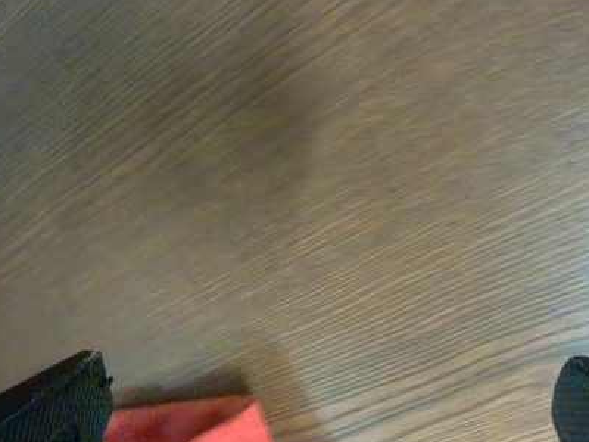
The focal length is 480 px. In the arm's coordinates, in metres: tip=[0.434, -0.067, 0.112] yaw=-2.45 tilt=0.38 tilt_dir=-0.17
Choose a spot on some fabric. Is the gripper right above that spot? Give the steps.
Fabric: at (203, 433)
Spot straight below the gripper: (401, 245)
Gap right in the image ≈ -0.098 m
Gap up in the image ≈ -0.104 m
Image right, in the arm's axes = (cos(yaw), sin(yaw)) = (cos(-2.45), sin(-2.45)) = (-0.770, -0.638)
Image up, in the arm's axes = (-sin(yaw), cos(yaw)) = (0.638, -0.770)
Move = gap right × image right + gap up × image up = -0.098 × (-0.770, -0.638) + (-0.104) × (0.638, -0.770) = (0.009, 0.143) m
Target = tip + move = (0.434, -0.067) + (0.009, 0.143) = (0.443, 0.076) m
Length of the move = √(0.009² + 0.143²) = 0.143 m
Lined up (within 0.02 m)? 0.143 ≥ 0.02, so no
